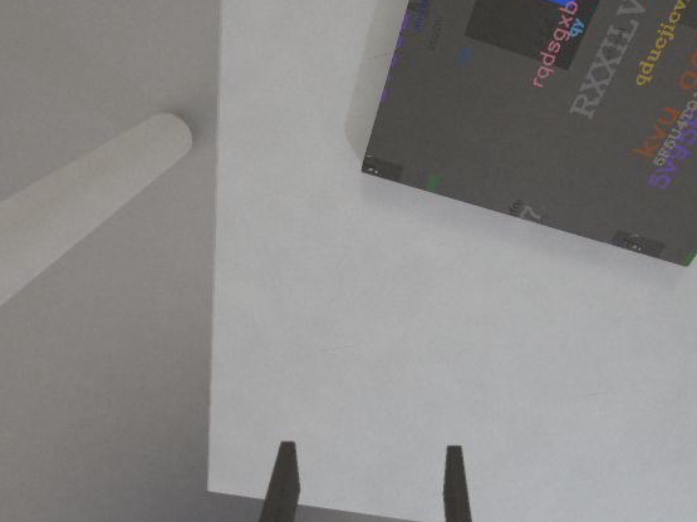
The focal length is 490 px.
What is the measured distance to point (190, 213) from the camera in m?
1.115

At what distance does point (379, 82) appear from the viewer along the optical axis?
0.858ft

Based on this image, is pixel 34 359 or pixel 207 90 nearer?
pixel 207 90

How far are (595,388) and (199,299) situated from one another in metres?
1.031

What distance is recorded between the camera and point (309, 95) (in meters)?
0.269

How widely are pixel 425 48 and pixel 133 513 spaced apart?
188.5 cm

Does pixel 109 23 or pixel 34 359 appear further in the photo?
pixel 34 359

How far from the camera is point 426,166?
0.269 metres

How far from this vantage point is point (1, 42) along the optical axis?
0.973m

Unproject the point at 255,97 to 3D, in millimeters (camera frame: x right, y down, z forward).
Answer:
(-50, -88, 272)

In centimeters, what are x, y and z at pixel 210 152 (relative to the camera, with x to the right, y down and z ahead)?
(-28.1, -22.3, 104.1)

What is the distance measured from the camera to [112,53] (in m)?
0.963

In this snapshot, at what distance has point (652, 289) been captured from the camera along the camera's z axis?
0.307 meters

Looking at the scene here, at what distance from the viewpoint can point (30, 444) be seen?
5.087 ft

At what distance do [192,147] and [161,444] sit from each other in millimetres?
938
